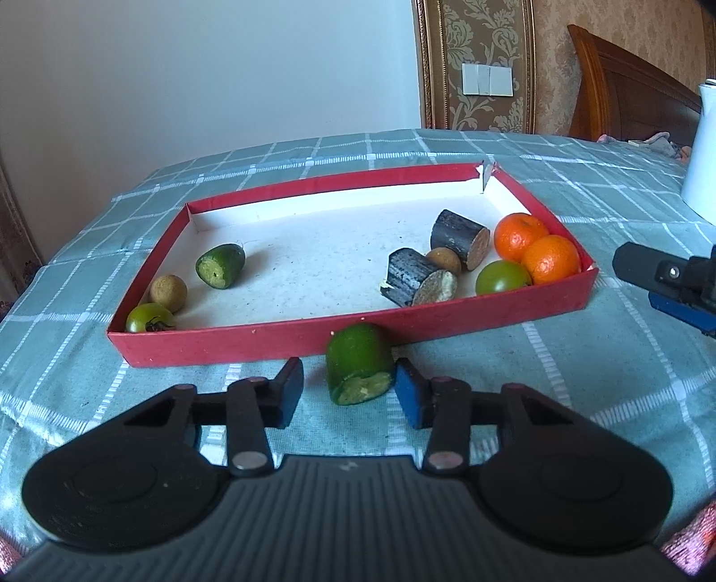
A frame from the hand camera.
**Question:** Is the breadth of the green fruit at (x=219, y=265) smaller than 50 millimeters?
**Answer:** yes

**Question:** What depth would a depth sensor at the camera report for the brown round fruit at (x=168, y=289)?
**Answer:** Somewhere near 210 millimeters.

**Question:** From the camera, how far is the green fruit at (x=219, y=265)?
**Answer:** I'd say 222 millimeters.

